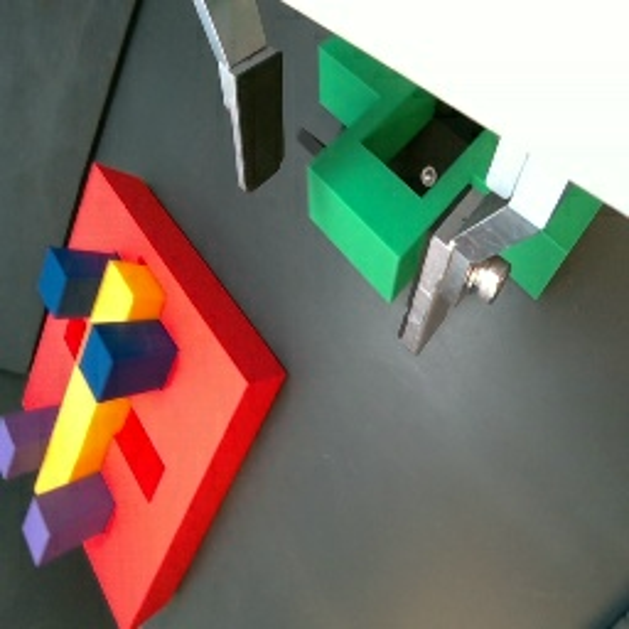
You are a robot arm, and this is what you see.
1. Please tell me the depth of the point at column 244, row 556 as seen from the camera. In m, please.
Around 0.339 m.
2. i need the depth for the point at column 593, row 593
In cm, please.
It's about 21.4 cm away.
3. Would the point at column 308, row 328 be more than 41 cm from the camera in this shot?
No
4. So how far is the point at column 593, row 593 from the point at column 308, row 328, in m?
~0.214 m
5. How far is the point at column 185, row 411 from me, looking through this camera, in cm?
It's about 29.9 cm away.
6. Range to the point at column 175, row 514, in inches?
Close to 12.0 in.
